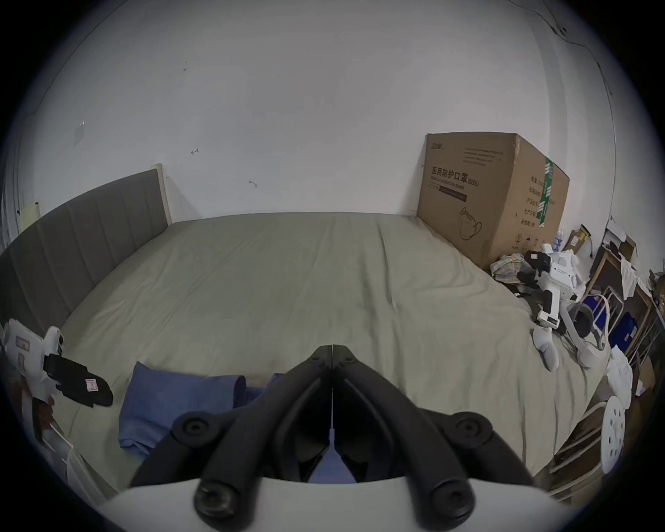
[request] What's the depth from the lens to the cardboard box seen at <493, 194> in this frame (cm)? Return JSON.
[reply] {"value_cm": 49.5}
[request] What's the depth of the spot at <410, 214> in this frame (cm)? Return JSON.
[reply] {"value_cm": 108.7}
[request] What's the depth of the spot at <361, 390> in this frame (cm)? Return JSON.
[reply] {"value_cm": 6.9}
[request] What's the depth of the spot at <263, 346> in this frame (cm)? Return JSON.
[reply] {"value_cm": 30.9}
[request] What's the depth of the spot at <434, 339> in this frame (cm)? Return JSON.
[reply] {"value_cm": 32.7}
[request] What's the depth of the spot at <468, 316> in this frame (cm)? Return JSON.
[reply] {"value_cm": 37.7}
